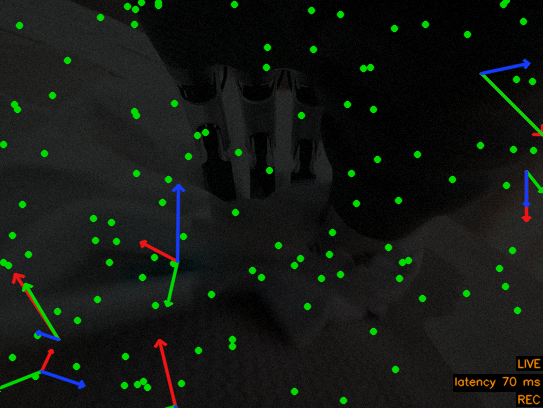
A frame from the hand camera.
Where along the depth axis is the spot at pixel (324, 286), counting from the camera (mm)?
115
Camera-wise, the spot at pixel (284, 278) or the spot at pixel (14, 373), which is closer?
spot at pixel (14, 373)
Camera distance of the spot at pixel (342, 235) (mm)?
116
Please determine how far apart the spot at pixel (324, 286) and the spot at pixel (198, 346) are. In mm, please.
54
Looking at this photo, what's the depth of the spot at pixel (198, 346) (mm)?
85
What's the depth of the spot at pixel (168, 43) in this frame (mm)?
90
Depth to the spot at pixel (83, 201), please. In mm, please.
106
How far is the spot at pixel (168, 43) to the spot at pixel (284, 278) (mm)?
88
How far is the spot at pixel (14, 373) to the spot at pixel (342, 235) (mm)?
109
